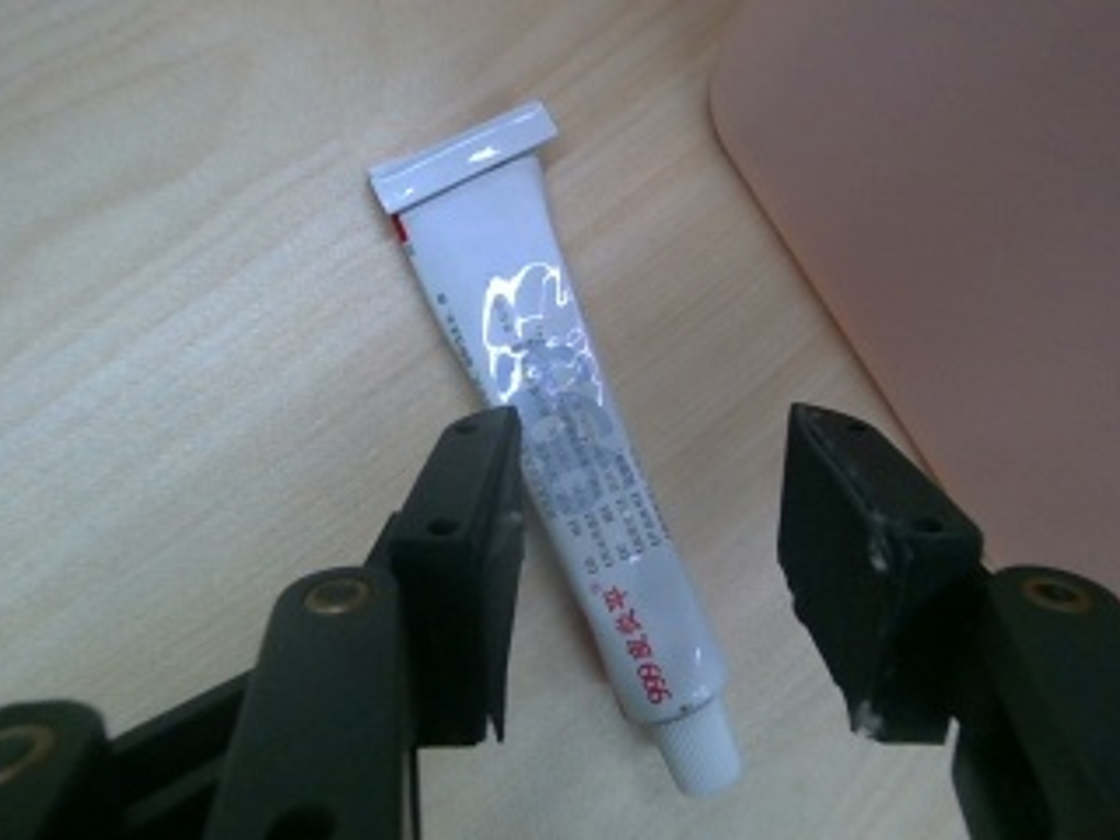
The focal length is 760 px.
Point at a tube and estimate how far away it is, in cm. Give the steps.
Position in the image: (575, 421)
Edges: (455, 137), (720, 789)
Size in the image = √((720 - 455)² + (789 - 137)²) = 704 px
Actual size ≈ 12.5 cm
Distance = focal length · actual size / size in the image = 760 · 12.5 / 704 = 13.5 cm
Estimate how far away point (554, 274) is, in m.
0.139
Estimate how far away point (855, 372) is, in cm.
16.9
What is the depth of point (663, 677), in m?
0.134
